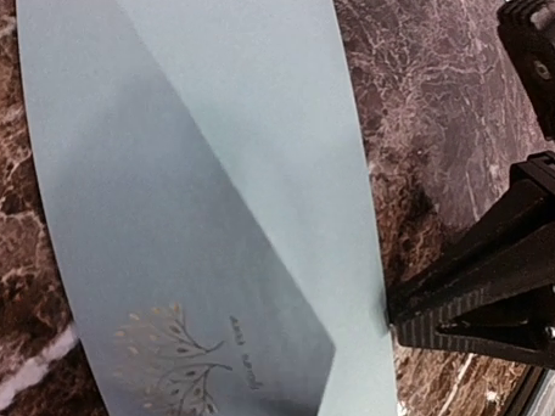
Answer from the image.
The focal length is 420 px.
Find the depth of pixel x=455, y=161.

approx. 0.199 metres

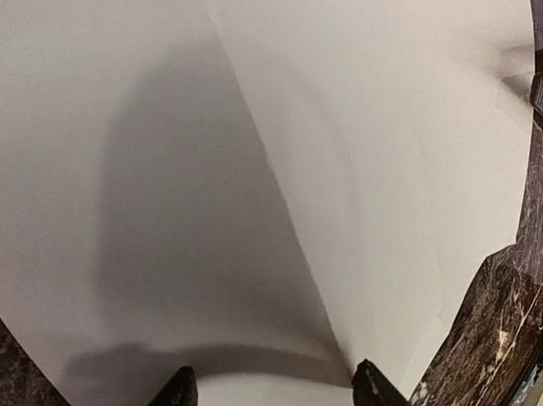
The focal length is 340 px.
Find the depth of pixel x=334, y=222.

approx. 0.117 metres

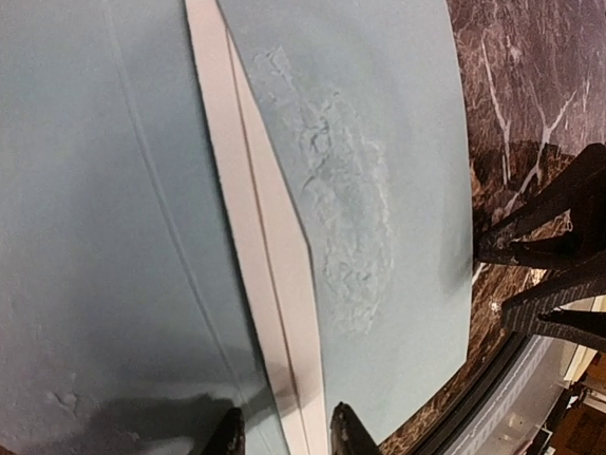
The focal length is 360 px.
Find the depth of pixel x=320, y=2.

approx. 0.080 metres

